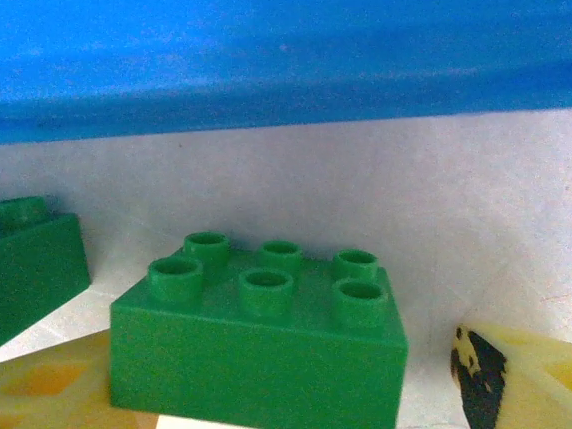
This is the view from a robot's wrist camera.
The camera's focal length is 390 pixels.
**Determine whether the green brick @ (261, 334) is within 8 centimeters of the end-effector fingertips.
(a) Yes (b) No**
a

